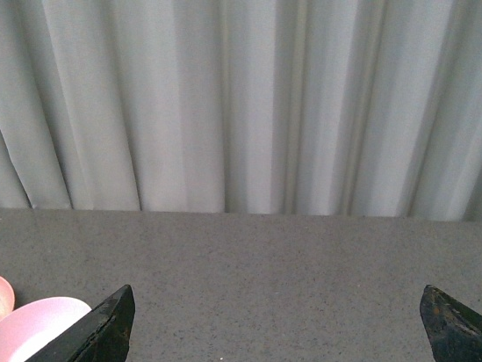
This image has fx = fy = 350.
1. the move, not forward, that aims the claw at the bowl at column 37, row 322?
10.4 in left; 10.3 in down
2. How far ahead of your fingertips is the bowl at column 37, row 322, counting only the way the gripper faces?
9.0 in
